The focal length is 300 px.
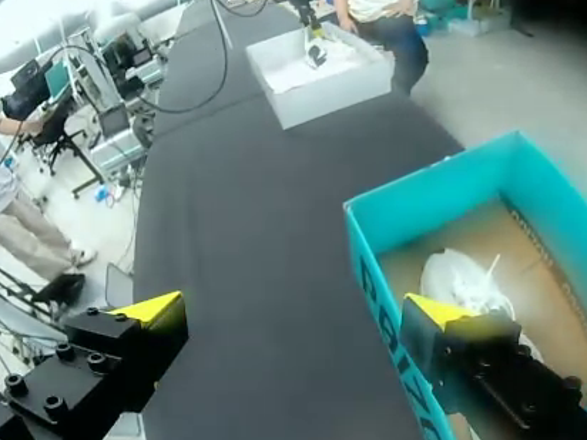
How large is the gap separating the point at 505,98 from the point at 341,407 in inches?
87.62

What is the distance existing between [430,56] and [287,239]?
247.4 cm

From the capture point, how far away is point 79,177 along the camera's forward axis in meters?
2.368

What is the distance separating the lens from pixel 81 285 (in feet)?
3.663

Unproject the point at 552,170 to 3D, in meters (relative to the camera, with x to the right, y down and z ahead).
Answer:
(0.334, -0.054, 0.278)

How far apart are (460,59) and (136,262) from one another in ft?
8.881

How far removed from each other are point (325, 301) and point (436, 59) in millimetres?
2504

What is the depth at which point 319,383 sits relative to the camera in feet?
1.180

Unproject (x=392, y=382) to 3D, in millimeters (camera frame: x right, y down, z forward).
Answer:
(126, 215, 336)

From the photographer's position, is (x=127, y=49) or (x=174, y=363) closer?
(x=174, y=363)

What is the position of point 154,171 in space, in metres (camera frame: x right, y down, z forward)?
(-0.365, -0.120, 0.724)

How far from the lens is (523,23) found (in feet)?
7.455

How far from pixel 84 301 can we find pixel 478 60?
10.429ft

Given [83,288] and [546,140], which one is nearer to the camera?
[83,288]

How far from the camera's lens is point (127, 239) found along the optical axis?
170.3cm

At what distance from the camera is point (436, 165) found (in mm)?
325

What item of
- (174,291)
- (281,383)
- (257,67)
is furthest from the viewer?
(257,67)

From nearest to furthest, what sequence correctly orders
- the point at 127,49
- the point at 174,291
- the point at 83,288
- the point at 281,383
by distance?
the point at 281,383 < the point at 174,291 < the point at 83,288 < the point at 127,49

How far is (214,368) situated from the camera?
1.323ft

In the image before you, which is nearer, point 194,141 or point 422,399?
point 422,399

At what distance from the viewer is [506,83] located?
1723 mm

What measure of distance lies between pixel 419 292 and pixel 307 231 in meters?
0.211

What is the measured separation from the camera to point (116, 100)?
6.388ft
